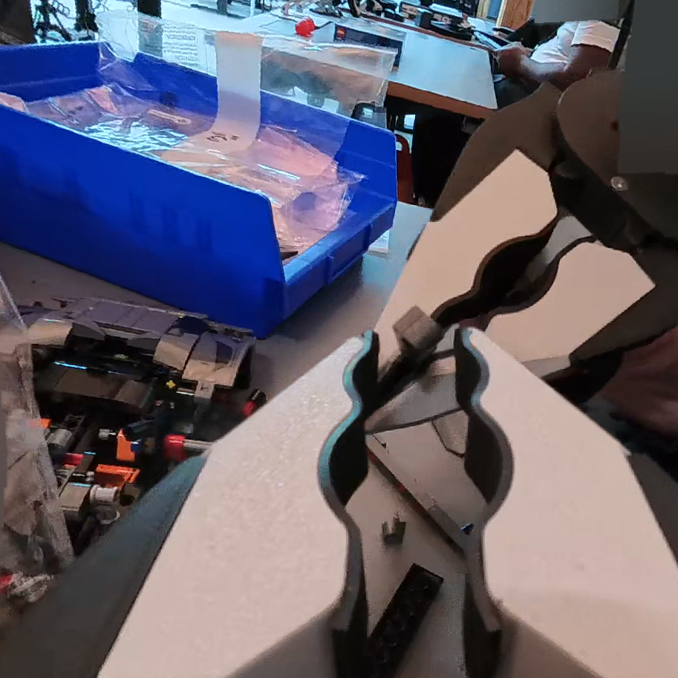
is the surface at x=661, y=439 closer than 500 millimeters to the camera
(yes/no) yes
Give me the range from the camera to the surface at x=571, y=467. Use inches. 3.4 inches
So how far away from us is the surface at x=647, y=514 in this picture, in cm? 7.6 centimeters
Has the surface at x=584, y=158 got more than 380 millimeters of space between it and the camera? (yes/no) no
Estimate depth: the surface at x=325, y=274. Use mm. 432 millimeters
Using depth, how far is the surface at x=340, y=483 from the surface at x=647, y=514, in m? 0.047 meters
